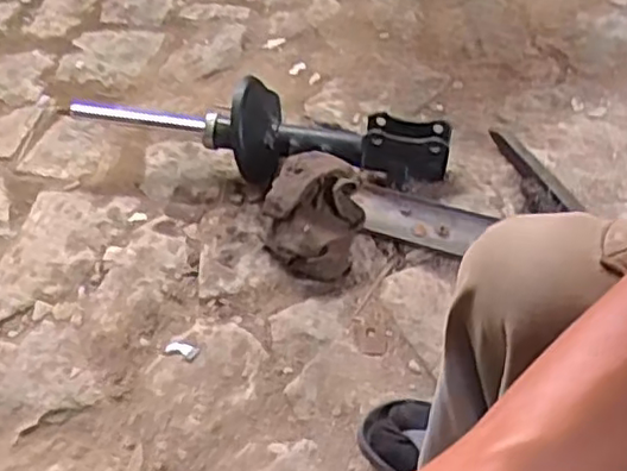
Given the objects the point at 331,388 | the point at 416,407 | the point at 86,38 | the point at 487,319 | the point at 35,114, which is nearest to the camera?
the point at 487,319

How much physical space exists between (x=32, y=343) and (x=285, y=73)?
66.5cm

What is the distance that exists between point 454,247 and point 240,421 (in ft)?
1.223

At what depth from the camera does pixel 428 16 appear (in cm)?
145.1

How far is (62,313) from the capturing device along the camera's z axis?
3.487 ft

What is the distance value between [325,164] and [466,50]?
19.85 inches

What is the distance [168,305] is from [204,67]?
0.542 meters

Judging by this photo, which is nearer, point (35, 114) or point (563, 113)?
point (563, 113)

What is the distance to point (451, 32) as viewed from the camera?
142.1cm

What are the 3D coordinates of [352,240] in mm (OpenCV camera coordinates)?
(54, 7, 1044)

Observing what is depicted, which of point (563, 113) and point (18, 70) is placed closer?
point (563, 113)

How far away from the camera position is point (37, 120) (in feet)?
4.392

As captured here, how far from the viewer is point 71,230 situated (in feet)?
3.800

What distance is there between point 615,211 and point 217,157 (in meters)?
0.622

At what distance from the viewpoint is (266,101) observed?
1.165 m

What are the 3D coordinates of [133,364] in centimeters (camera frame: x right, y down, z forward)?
(-23.7, 17.0, 99.6)

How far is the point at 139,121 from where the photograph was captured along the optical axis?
1.196 m

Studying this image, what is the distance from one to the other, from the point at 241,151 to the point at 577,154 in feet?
1.705

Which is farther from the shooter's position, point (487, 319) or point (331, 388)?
point (331, 388)

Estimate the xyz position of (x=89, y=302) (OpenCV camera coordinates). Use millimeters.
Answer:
(-316, 95, 1069)

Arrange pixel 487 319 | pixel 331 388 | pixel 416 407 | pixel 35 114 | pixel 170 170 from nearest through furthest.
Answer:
1. pixel 487 319
2. pixel 416 407
3. pixel 331 388
4. pixel 170 170
5. pixel 35 114

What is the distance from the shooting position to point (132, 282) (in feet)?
3.565

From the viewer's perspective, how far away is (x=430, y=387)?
922 millimetres
